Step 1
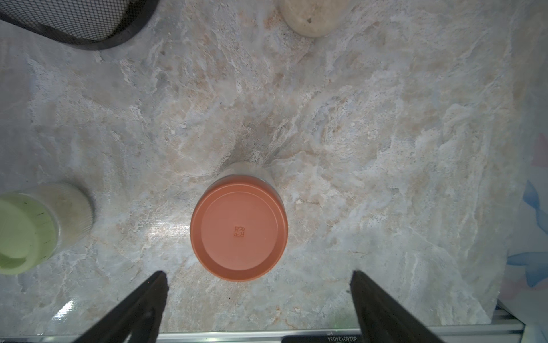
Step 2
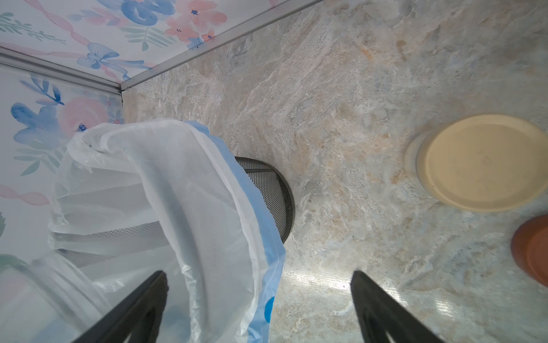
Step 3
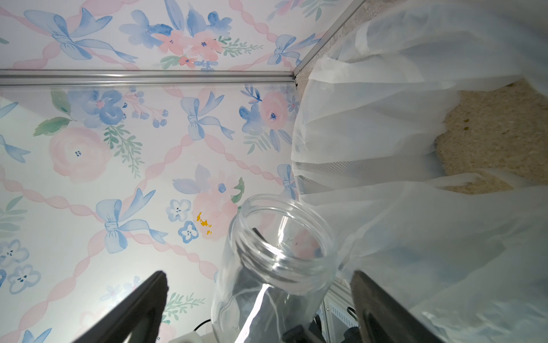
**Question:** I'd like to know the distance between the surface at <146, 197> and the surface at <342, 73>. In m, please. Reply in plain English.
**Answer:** approx 0.607 metres

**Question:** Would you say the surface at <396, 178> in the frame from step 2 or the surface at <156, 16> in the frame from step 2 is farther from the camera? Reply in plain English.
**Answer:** Looks like the surface at <156, 16> in the frame from step 2.

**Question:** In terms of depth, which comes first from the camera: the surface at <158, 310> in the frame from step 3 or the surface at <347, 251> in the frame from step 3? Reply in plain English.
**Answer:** That would be the surface at <158, 310> in the frame from step 3.

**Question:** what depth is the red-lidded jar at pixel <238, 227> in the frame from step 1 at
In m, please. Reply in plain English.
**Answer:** Roughly 0.149 metres.

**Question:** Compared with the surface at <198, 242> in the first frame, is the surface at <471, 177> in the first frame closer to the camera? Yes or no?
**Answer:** no

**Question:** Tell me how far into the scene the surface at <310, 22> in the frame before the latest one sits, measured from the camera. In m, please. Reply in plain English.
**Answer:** The camera is 0.342 metres from the surface at <310, 22> in the frame before the latest one.

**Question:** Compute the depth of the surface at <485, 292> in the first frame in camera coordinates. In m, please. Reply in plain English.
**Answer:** Approximately 0.317 metres.

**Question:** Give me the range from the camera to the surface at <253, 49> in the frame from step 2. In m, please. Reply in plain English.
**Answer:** It's 0.398 metres away.

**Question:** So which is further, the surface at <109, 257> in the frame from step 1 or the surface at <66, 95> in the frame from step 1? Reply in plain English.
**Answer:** The surface at <109, 257> in the frame from step 1 is the more distant one.

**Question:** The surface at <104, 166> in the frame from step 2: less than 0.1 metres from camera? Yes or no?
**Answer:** no

